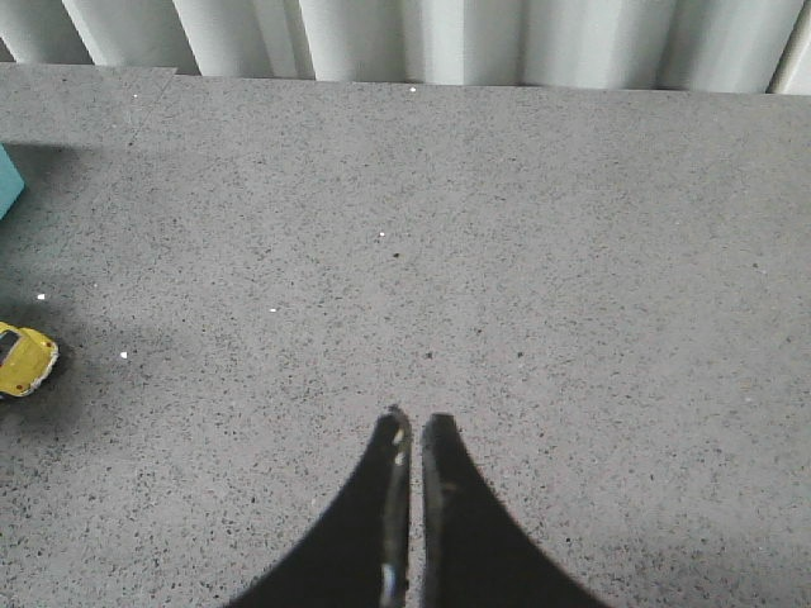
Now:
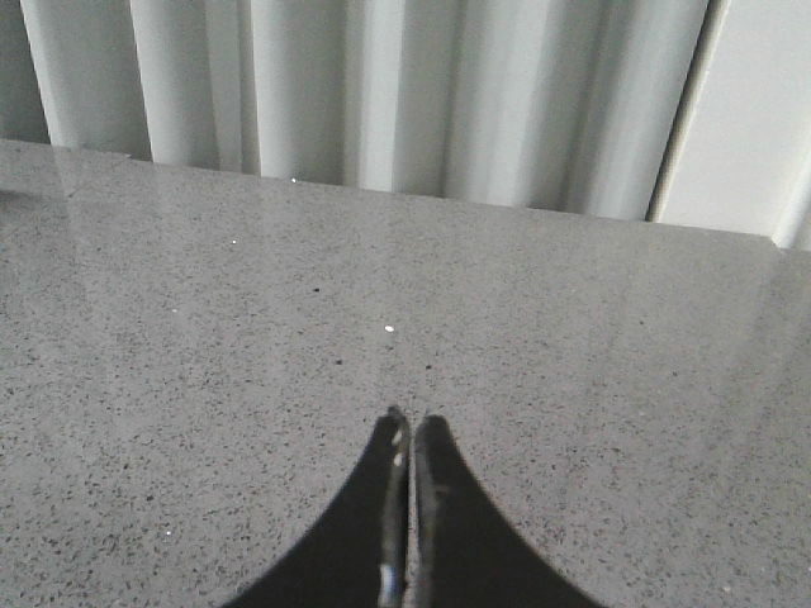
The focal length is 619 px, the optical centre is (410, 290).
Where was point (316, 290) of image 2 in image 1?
[396, 255]
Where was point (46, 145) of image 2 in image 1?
[89, 66]
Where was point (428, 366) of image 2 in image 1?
[520, 353]
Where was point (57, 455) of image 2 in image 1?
[192, 491]
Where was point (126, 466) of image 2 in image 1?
[253, 500]
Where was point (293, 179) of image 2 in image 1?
[352, 80]
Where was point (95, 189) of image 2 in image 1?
[153, 129]
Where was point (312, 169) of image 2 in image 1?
[370, 61]
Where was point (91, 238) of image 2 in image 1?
[165, 206]
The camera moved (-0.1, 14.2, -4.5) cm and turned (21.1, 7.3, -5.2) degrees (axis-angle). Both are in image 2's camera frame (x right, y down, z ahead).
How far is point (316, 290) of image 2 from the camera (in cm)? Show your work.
Same point in image 1: (396, 255)
Lens distortion: small
Without the rotation = (396, 255) rotated by (-21.1, -7.3, 5.2) degrees = (306, 485)
Disparity in y = 485 - 290 = 195 px
Pixels from centre = 485 - 290 = 195 px
Depth = (focal length * move down - pixels from centre * move ahead) / disparity = (619 * 14.2 - 195 * (-4.5)) / 195 = (8789.8 - (-877.5)) / 195 = 9667.3 / 195 = 49.6 cm
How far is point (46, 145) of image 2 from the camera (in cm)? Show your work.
Same point in image 1: (89, 66)
Lens distortion: small
Without the rotation = (89, 66) rotated by (-21.1, -7.3, 5.2) degrees = (21, 265)
Disparity in y = 265 - 145 = 120 px
Pixels from centre = 265 - 290 = -25 px
Depth = (focal length * move down - pixels from centre * move ahead) / disparity = (619 * 14.2 - (-25) * (-4.5)) / 120 = (8789.8 - 112.5) / 120 = 8677.3 / 120 = 72.3 cm
